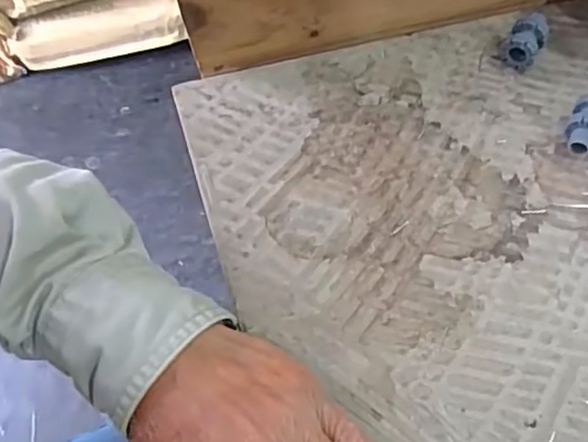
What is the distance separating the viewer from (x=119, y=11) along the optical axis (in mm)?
1351

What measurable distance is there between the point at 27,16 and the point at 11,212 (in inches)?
46.67

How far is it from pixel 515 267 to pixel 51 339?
230 millimetres

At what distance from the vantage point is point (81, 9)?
4.380ft

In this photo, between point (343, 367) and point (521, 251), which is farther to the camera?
point (521, 251)

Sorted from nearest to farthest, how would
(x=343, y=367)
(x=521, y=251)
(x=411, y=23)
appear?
(x=343, y=367), (x=521, y=251), (x=411, y=23)

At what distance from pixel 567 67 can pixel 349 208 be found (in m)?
0.185

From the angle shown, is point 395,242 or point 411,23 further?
point 411,23

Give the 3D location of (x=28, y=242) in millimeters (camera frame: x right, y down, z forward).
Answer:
(-110, 9, 275)

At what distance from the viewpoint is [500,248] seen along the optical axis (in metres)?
0.333

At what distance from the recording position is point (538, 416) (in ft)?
0.938

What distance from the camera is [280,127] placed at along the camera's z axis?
0.382 meters

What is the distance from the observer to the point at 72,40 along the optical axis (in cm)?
136.9

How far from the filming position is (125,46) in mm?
1400

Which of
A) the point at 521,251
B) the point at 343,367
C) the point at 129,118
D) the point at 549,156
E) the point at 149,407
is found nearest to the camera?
the point at 149,407

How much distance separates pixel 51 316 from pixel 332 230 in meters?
0.145

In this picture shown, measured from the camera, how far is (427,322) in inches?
12.34

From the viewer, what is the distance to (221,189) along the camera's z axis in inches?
14.13

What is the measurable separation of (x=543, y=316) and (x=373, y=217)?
0.345 ft

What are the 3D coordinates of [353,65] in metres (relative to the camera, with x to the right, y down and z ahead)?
(0.040, -0.100, 0.406)

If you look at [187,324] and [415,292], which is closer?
[187,324]

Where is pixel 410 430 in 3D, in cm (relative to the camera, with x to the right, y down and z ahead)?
(5.5, 9.8, 28.6)

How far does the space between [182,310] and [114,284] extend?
31 millimetres
